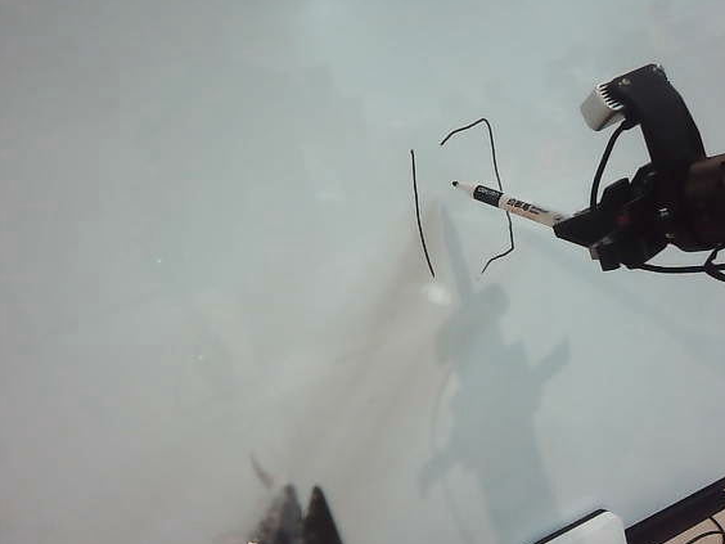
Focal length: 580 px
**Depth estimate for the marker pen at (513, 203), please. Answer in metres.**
0.517 metres

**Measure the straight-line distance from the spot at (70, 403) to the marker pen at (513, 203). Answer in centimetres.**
43.3 centimetres

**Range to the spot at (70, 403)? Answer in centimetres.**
52.1 centimetres

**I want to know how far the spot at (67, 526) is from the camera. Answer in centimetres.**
53.7 centimetres

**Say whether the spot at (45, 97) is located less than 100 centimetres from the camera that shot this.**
yes

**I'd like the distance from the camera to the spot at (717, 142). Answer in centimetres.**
67.7 centimetres

